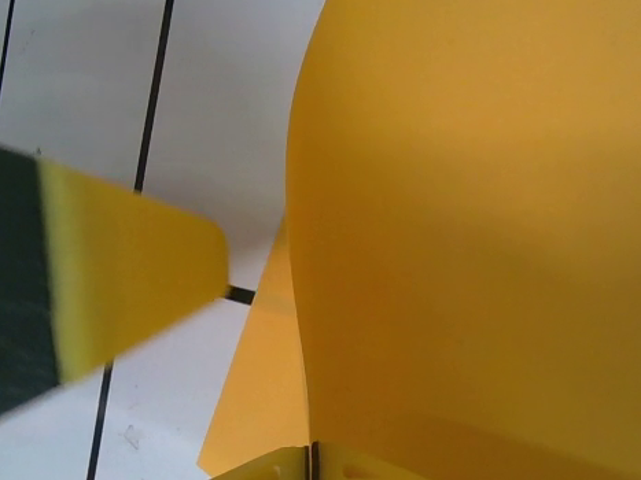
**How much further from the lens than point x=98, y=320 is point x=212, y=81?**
Depth-wise, point x=212, y=81 exceeds point x=98, y=320 by 7.4 cm.

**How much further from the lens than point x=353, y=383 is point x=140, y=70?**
Depth-wise, point x=140, y=70 exceeds point x=353, y=383 by 5.6 cm.

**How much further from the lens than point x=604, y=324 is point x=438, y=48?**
Depth-wise, point x=438, y=48 exceeds point x=604, y=324 by 2.3 cm.

